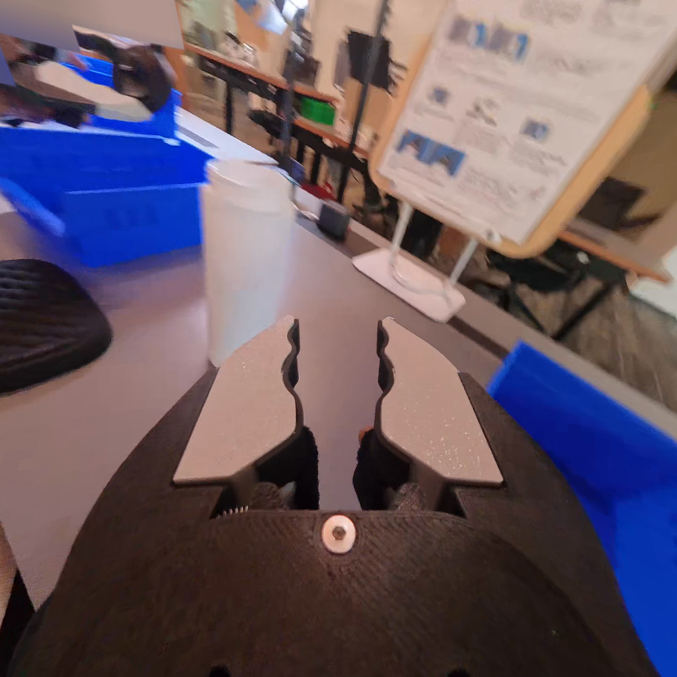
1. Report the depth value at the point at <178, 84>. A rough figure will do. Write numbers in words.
four hundred thirteen centimetres
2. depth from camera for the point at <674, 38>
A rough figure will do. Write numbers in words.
thirty-three centimetres
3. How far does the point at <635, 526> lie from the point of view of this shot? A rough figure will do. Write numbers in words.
thirty centimetres
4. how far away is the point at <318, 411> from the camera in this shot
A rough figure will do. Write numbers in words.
thirty-two centimetres
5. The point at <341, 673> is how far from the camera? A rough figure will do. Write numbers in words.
four centimetres
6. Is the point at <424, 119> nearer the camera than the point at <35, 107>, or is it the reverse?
the point at <35, 107>
